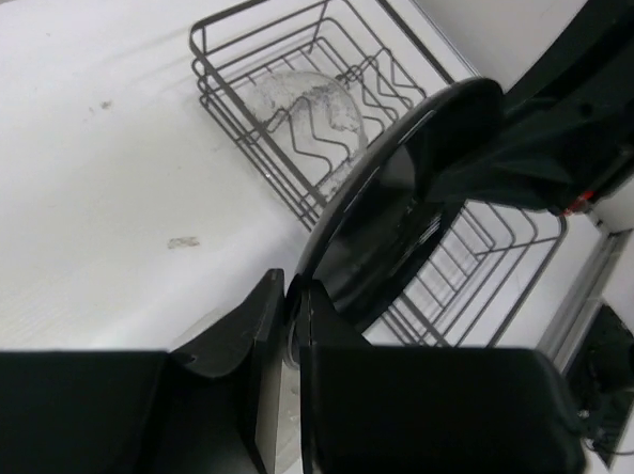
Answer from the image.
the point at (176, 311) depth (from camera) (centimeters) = 39
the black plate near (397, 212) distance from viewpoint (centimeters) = 21
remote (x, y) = Not in the image
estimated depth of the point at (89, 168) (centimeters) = 40
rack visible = True
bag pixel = Not in this picture
